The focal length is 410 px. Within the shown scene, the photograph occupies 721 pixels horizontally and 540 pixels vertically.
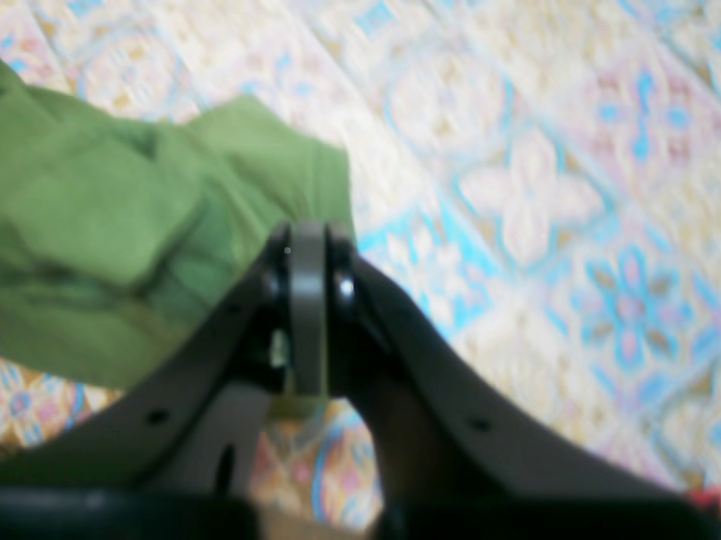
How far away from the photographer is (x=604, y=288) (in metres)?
0.268

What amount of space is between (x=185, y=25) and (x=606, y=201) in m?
0.336

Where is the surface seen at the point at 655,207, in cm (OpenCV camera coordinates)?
(18.2, -3.9, 27.8)

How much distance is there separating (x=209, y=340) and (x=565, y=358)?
0.242 m

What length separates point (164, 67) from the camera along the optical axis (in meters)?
0.309

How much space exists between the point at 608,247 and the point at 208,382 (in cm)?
27.6

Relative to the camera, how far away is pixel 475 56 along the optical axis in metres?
0.304

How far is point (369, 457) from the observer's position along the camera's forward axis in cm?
24.9

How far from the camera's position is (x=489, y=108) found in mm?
295

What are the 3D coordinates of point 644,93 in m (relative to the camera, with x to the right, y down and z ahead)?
(0.187, -0.118, 0.296)

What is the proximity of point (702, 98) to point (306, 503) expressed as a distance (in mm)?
363

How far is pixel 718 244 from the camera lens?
0.273 m

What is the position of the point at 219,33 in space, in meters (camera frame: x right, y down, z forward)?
(-0.112, -0.187, 0.314)

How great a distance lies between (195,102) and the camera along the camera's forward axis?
30.1cm

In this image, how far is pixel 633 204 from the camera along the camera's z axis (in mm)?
279

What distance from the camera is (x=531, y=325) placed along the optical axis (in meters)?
0.264

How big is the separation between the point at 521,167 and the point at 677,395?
0.161 metres

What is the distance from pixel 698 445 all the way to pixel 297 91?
0.334 m
